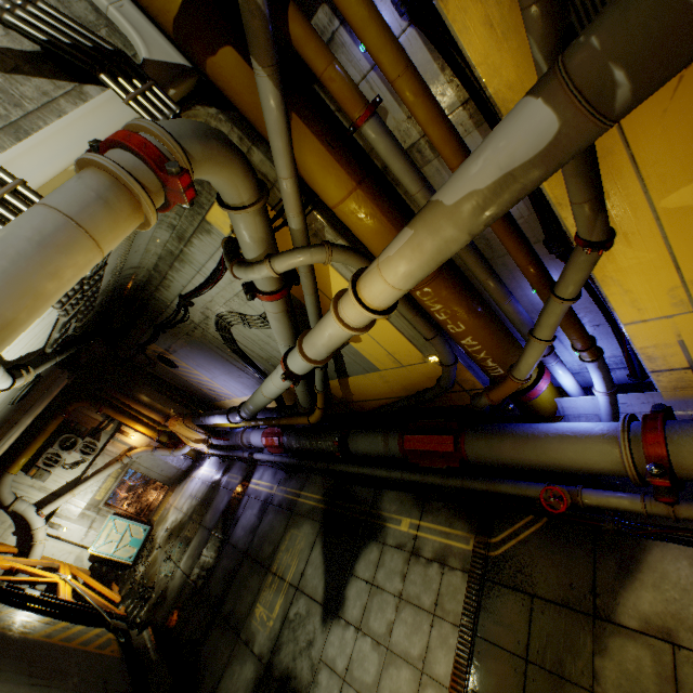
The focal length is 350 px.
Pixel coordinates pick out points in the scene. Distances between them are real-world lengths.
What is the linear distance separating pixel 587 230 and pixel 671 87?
106 centimetres

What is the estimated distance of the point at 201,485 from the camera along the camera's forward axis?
1614 cm

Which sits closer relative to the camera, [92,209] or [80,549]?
[92,209]

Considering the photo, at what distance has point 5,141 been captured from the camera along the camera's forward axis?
8.86 ft

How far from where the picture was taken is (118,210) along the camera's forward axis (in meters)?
2.61

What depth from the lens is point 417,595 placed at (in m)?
6.11

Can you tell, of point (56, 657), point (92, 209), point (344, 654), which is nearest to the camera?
point (92, 209)

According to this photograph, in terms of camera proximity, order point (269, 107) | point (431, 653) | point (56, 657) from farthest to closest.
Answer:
point (56, 657), point (431, 653), point (269, 107)

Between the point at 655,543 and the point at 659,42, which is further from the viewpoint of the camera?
the point at 655,543

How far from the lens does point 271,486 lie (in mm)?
11758

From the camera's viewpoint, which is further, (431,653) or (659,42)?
(431,653)

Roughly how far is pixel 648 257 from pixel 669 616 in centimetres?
406

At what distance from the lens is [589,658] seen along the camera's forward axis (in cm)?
419

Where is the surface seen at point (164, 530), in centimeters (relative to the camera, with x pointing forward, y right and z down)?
(1614, -850, 855)

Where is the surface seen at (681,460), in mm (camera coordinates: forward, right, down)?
(4137, 4001, 1364)

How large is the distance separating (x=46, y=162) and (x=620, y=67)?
388 centimetres

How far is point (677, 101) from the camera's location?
2.58 m

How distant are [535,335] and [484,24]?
10.6ft

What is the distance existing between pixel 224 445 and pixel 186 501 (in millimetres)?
2938

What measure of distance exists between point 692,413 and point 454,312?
3.60 metres

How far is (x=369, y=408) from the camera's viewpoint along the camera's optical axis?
9.57 m

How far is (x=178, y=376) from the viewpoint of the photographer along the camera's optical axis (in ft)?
47.7

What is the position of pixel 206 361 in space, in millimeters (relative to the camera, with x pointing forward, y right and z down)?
(11555, -4676, 487)
